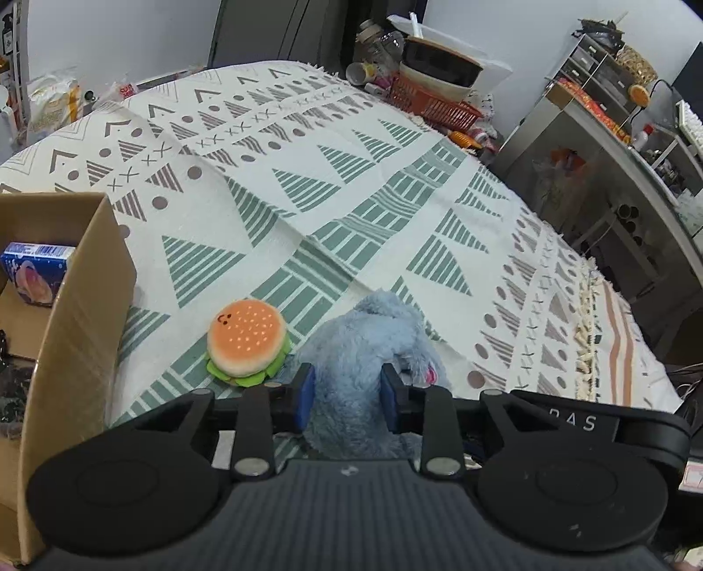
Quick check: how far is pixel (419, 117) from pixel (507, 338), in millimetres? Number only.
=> 440
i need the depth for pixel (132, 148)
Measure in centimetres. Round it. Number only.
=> 28
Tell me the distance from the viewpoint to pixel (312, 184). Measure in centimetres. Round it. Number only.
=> 34
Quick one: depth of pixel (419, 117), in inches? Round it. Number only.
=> 21
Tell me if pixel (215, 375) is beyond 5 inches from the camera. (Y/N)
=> Y
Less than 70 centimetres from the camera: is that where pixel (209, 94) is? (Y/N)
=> Y
